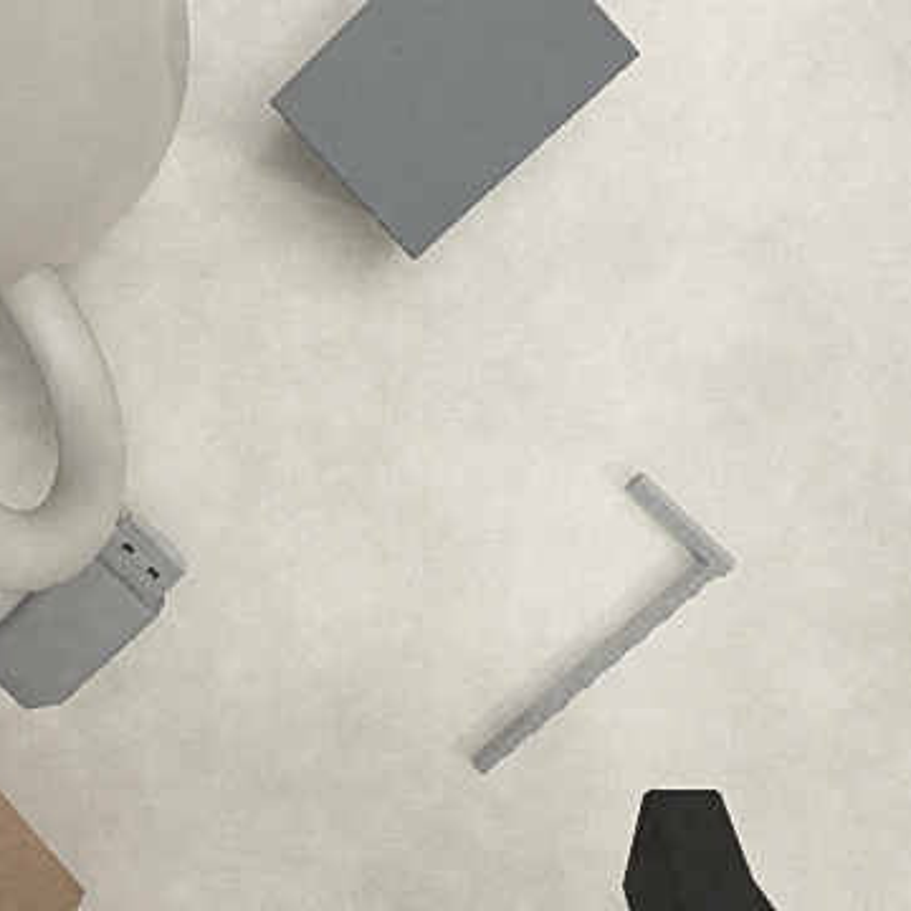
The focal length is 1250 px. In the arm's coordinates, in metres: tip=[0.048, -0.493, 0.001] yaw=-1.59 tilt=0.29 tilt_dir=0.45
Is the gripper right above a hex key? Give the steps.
Hex key: at (631, 631)
Spot straight below the gripper: (323, 585)
Gap right in the image ≈ 0.053 m
Gap up in the image ≈ -0.003 m
Image right, in the arm's axes = (cos(yaw), sin(yaw)) = (cos(-1.59), sin(-1.59)) = (-0.019, -1.000)
Image up, in the arm's axes = (-sin(yaw), cos(yaw)) = (1.000, -0.019)
Move = gap right × image right + gap up × image up = 0.053 × (-0.019, -1.000) + (-0.003) × (1.000, -0.019) = (-0.004, -0.053) m
Goal = tip + move = (0.048, -0.493) + (-0.004, -0.053) = (0.044, -0.546) m
Length of the move = √((-0.004)² + (-0.053)²) = 0.053 m
Lined up (within 0.02 m)? 0.053 ≥ 0.02, so no
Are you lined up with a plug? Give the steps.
Plug: at (82, 618)
Spot straight below the gripper: (323, 585)
Gap right in the image ≈ -0.041 m
Gap up in the image ≈ -0.005 m
Image right, in the arm's axes = (cos(yaw), sin(yaw)) = (cos(-1.59), sin(-1.59)) = (-0.019, -1.000)
Image up, in the arm's axes = (-sin(yaw), cos(yaw)) = (1.000, -0.019)
Move = gap right × image right + gap up × image up = -0.041 × (-0.019, -1.000) + (-0.005) × (1.000, -0.019) = (-0.004, 0.041) m
Goal = tip + move = (0.048, -0.493) + (-0.004, 0.041) = (0.044, -0.452) m
Length of the move = √((-0.004)² + 0.041²) = 0.041 m
Lined up (within 0.02 m)? 0.041 ≥ 0.02, so no
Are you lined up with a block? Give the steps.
Block: at (446, 99)
Spot straight below the gripper: (323, 585)
Gap right in the image ≈ 0.017 m
Gap up in the image ≈ 0.083 m
Image right, in the arm's axes = (cos(yaw), sin(yaw)) = (cos(-1.59), sin(-1.59)) = (-0.019, -1.000)
Image up, in the arm's axes = (-sin(yaw), cos(yaw)) = (1.000, -0.019)
Move = gap right × image right + gap up × image up = 0.017 × (-0.019, -1.000) + 0.083 × (1.000, -0.019) = (0.083, -0.019) m
Goal = tip + move = (0.048, -0.493) + (0.083, -0.019) = (0.131, -0.512) m
Length of the move = √(0.083² + (-0.019)²) = 0.085 m
Lined up (within 0.02 m)? 0.085 ≥ 0.02, so no
